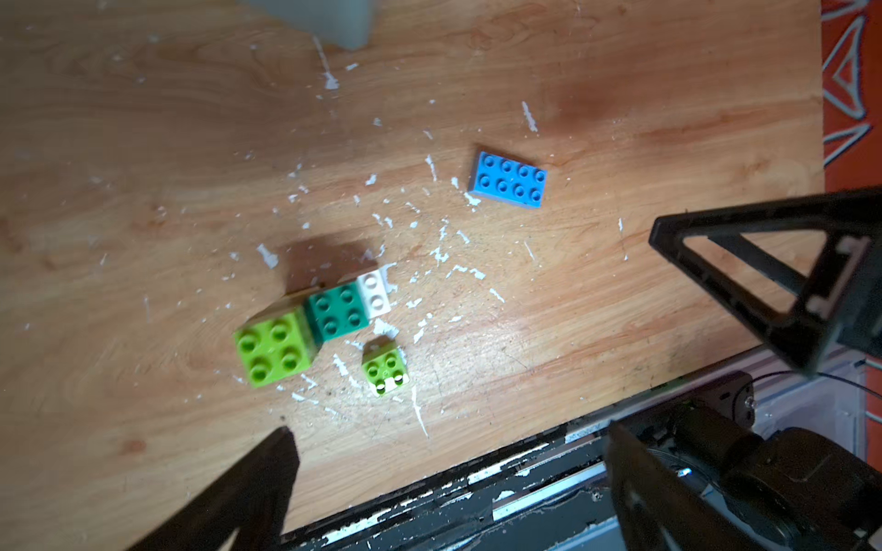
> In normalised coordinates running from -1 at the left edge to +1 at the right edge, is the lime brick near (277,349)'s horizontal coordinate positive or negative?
negative
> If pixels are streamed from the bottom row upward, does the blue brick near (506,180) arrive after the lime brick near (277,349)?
yes
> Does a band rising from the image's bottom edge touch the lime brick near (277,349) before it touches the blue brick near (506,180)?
yes
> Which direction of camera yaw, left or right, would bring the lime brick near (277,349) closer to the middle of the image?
left
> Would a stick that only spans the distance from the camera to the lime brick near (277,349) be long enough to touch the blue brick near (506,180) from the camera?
no
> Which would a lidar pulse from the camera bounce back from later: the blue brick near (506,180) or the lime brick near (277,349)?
the blue brick
